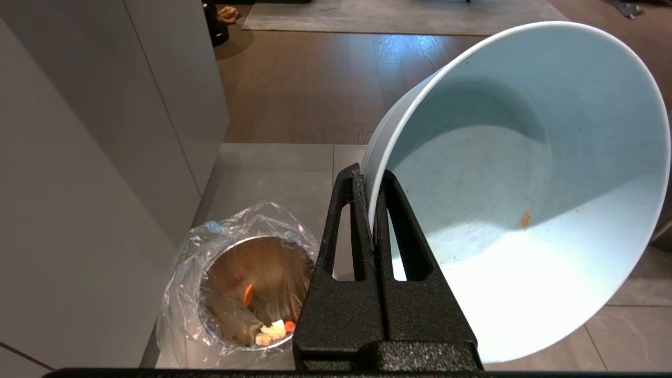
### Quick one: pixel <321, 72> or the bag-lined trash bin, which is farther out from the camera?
pixel <321, 72>

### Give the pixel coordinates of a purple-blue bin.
I can't tell, because I don't see any purple-blue bin.

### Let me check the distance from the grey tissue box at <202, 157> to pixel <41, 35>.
This image doesn't seem to have a grey tissue box in it.

